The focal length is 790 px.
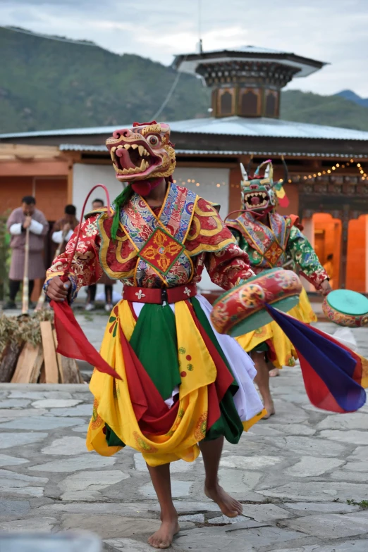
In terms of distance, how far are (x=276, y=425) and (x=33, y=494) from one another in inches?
88.0

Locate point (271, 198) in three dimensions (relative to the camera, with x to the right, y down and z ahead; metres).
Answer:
(0.69, -0.61, 6.27)

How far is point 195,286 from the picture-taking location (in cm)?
380

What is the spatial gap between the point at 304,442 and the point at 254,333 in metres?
0.96

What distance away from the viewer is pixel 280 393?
22.8ft

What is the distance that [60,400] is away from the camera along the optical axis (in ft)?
20.9

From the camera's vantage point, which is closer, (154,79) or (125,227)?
(125,227)

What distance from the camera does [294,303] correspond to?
3.35 metres

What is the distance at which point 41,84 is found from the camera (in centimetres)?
4809

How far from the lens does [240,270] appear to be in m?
3.76

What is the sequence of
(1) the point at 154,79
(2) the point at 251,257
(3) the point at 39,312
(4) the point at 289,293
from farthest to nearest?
(1) the point at 154,79, (3) the point at 39,312, (2) the point at 251,257, (4) the point at 289,293

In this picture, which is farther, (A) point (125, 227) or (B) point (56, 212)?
(B) point (56, 212)

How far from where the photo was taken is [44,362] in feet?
22.9

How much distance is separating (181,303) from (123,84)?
156 feet

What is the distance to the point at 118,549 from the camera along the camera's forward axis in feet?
10.9

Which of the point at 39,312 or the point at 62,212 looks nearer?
the point at 39,312

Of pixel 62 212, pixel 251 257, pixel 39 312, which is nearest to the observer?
pixel 251 257

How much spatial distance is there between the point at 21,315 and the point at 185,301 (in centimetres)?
405

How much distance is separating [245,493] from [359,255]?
1246 centimetres

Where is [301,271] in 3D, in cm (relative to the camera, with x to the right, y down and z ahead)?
(87, -3, 590)

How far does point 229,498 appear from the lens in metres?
3.78

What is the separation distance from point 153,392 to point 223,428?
36cm

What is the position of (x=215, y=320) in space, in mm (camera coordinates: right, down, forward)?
(129, 182, 3273)
